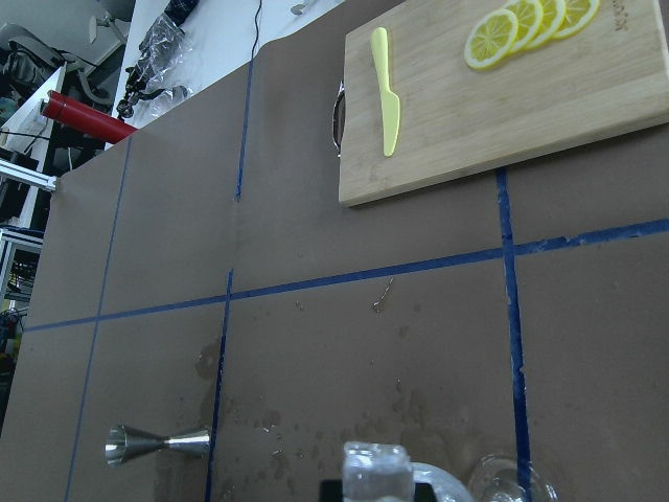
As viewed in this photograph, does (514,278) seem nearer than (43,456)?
Yes

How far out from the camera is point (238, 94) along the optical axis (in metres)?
0.799

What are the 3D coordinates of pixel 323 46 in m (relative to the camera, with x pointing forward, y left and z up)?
(0.683, 0.017, 0.287)

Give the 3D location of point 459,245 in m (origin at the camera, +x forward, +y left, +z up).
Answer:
(0.466, -0.119, 0.004)

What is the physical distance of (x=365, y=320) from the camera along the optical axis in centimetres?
51.6

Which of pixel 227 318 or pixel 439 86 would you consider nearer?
pixel 439 86

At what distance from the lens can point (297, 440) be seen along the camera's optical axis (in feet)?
1.756

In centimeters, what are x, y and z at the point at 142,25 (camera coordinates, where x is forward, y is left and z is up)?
(142.3, 56.9, 66.0)

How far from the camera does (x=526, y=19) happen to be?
44.7 cm

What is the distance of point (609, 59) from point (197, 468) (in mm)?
649

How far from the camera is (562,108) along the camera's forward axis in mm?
415

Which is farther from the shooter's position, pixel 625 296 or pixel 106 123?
pixel 106 123

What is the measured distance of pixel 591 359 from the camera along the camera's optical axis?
0.369 metres

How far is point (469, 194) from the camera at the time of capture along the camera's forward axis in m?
0.472

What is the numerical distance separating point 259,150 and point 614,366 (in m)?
0.539

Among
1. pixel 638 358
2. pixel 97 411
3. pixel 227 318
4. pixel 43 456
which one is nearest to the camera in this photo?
pixel 638 358

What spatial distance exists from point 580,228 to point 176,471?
592 mm

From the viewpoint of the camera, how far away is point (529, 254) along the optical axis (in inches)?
16.50

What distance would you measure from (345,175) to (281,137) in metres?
0.173

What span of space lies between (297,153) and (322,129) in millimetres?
49

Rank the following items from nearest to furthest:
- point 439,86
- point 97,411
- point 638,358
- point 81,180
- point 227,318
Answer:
point 638,358 → point 439,86 → point 227,318 → point 97,411 → point 81,180

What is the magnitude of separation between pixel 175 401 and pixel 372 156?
1.493 ft

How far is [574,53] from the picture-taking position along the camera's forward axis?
0.420 meters
